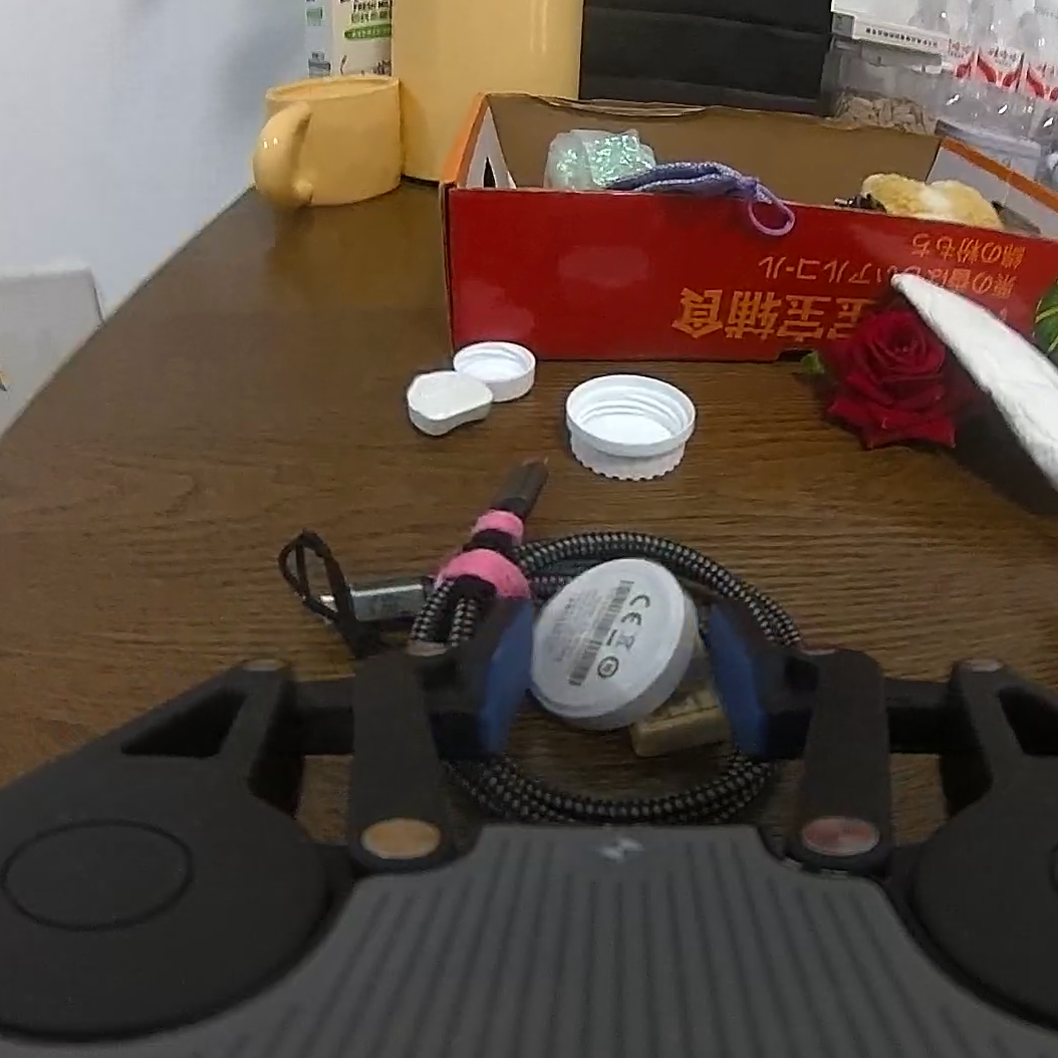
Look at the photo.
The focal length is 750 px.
Left/right direction to push the white round lid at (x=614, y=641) to the yellow mug: left.
Toward the yellow mug, the white round lid must move in the image in this vertical direction: up.
the depth move for the yellow mug to reach the white round lid, relative to the camera, is closer
